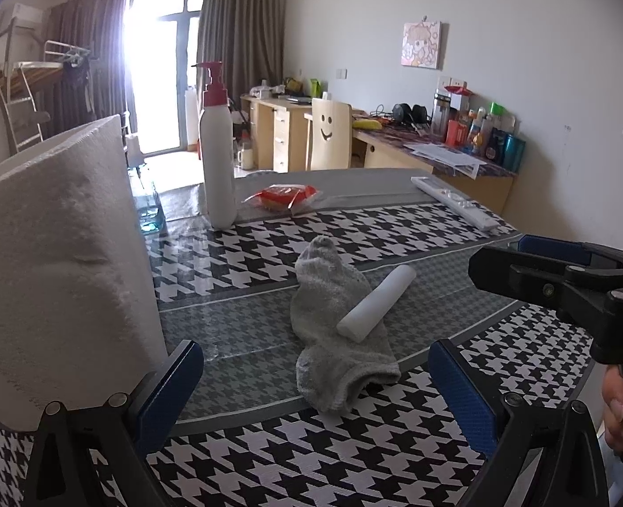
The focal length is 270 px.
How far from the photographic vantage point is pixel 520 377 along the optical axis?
0.168m

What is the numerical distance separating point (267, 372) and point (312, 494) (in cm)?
9.2

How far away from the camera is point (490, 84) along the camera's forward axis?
0.854m

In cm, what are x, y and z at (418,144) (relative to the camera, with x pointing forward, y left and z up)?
(87.6, -38.3, 39.4)

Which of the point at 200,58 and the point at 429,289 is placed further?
the point at 200,58

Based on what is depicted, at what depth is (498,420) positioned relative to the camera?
0.054 metres

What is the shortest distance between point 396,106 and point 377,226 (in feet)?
3.719

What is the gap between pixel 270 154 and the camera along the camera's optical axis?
2.536 m

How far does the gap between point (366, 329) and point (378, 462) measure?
0.102 meters

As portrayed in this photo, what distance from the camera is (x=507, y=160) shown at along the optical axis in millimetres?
860

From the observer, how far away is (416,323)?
222 mm

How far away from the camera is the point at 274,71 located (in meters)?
3.063

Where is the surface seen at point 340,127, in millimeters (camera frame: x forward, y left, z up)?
(1028, -117, 515)

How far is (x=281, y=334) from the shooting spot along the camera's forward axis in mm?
206

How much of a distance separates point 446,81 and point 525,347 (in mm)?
1408

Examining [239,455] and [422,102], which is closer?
[239,455]

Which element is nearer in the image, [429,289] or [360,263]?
[429,289]

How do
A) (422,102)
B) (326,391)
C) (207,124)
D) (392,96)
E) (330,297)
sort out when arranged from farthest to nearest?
1. (392,96)
2. (422,102)
3. (207,124)
4. (330,297)
5. (326,391)

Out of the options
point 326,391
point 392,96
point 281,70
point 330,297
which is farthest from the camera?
point 281,70

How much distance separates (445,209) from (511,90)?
94.7cm

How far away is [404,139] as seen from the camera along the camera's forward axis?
0.927 meters

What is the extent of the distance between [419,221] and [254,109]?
262.2 cm

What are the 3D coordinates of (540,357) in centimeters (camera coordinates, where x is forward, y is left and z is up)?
(18.2, -22.6, -10.0)
